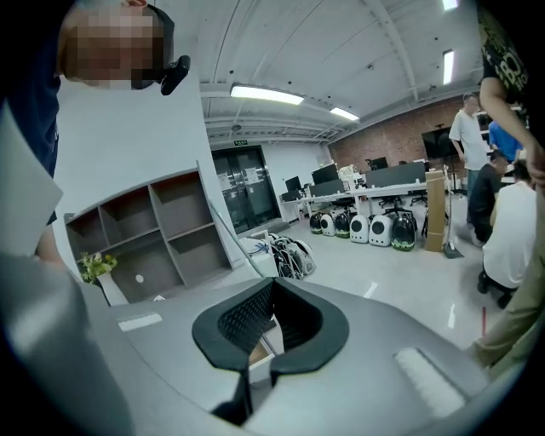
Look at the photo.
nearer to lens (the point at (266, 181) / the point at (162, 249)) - the point at (162, 249)
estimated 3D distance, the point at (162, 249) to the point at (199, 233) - 0.232 meters
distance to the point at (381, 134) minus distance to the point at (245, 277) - 2.515 meters
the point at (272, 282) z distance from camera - 0.099 meters
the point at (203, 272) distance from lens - 0.650 meters
